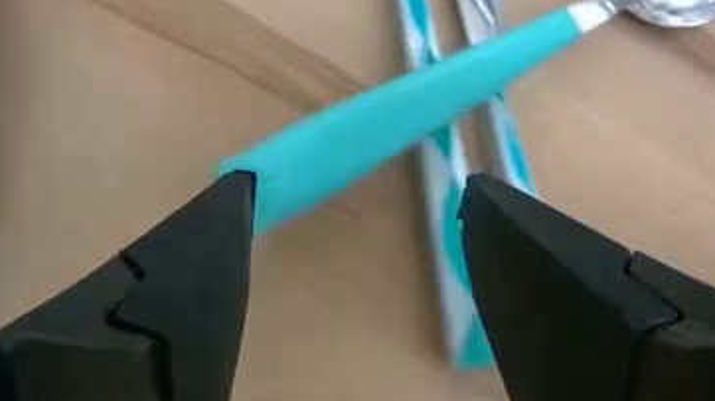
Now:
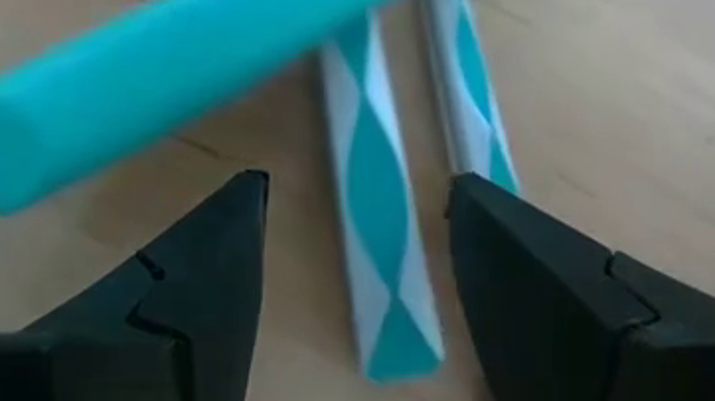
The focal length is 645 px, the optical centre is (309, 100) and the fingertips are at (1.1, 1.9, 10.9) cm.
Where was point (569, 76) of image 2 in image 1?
[580, 164]
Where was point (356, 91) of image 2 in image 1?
[447, 169]
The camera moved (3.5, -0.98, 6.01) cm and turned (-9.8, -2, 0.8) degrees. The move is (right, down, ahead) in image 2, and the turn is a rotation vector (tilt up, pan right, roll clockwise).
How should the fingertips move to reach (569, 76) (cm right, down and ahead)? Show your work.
Match in image 1: (580, 164)
Lens distortion: small
Corrected for the turn = (580, 164) rotated by (9.8, 2, -0.8) degrees = (607, 50)
Parallax in x = 607 − 569 = 38 px
Pixels from centre = 607 − 309 = 298 px
Depth = (focal length × move right − pixels from centre × move ahead) / parallax = (645 × 3.5 − 298 × 6.01) / 38 = (2257.5 − 1790.98) / 38 = 466.52 / 38 = 12.3 cm
Right of the camera = (x − centre x) × depth / focal length = (569 − 309) × 12.3 / 645 = 5.0 cm
Down from the camera = (y − centre y) × depth / focal length = (76 − 100) × 12.3 / 645 = -0.5 cm
Offset = (right, down, depth) − fingertips = (5.0, -0.5, 12.3) − (1.1, 1.9, 10.9) = (3.9, -2.4, 1.4) cm
Is that point where the fingertips would close? no
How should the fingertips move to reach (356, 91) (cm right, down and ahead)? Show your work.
Match in image 1: (447, 169)
Lens distortion: small
Corrected for the turn = (447, 169) rotated by (9.8, 2, -0.8) degrees = (470, 56)
Parallax in x = 470 − 356 = 114 px
Pixels from centre = 470 − 309 = 161 px
Depth = (focal length × move right − pixels from centre × move ahead) / parallax = (645 × 3.5 − 161 × 6.01) / 114 = (2257.5 − 967.61) / 114 = 1289.89 / 114 = 11.3 cm
Right of the camera = (x − centre x) × depth / focal length = (356 − 309) × 11.3 / 645 = 0.8 cm
Down from the camera = (y − centre y) × depth / focal length = (91 − 100) × 11.3 / 645 = -0.2 cm
Offset = (right, down, depth) − fingertips = (0.8, -0.2, 11.3) − (1.1, 1.9, 10.9) = (-0.3, -2.1, 0.4) cm
Is that point where the fingertips would close? maybe
